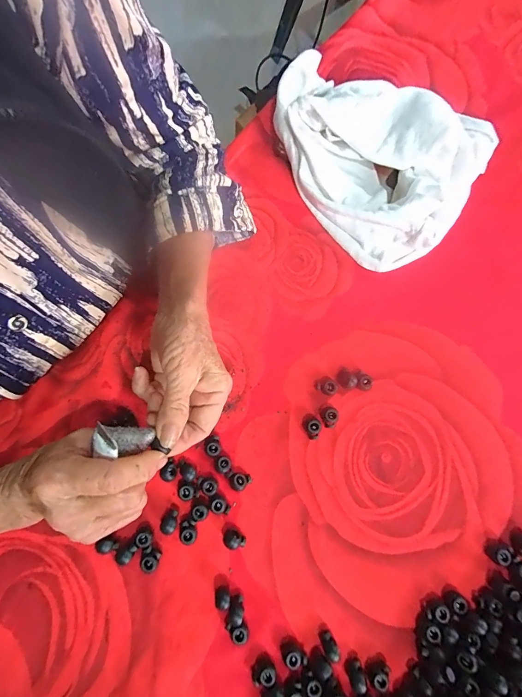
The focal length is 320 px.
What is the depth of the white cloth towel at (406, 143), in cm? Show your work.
Edge pixels: (276, 94), (469, 197)
Actual size ≈ 22.5 cm
Apparent size = √((469 - 276)² + (197 - 94)²) = 219 px
Distance from the camera = focal length × actual size / apparent size = 320 × 22.5 / 219 = 32.9 cm
